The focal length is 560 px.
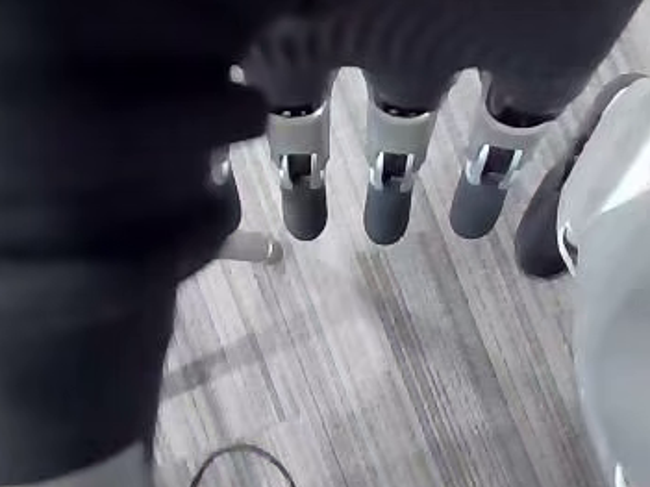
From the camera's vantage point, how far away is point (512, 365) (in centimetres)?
58.9

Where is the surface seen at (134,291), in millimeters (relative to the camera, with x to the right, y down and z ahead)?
(-20, 5, 58)

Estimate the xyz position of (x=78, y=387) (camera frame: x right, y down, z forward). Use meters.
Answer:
(-0.027, 0.016, 0.059)

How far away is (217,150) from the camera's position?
6.3 centimetres

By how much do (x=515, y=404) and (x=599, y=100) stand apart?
1.024ft

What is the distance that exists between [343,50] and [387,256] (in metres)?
0.55

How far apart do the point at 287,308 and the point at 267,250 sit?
7.4 centimetres

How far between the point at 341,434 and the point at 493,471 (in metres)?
0.18

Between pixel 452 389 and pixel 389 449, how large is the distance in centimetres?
10.3

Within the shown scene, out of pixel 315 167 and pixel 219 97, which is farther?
pixel 315 167

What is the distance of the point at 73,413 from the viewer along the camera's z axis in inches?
2.36

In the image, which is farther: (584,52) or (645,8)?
(645,8)

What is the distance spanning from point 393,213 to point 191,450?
0.62 meters

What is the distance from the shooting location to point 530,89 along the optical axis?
11.4cm

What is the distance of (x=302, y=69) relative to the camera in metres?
0.10

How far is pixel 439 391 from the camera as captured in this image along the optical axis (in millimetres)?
613

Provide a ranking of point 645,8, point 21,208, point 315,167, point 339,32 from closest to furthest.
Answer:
1. point 21,208
2. point 339,32
3. point 315,167
4. point 645,8

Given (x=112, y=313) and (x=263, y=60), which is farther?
(x=263, y=60)

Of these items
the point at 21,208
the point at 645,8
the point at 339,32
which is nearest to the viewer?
the point at 21,208

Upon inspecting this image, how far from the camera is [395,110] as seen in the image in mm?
136

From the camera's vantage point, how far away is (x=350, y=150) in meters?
0.66

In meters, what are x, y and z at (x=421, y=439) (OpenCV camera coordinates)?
(0.111, 0.224, 0.617)

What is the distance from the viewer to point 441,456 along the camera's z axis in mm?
608
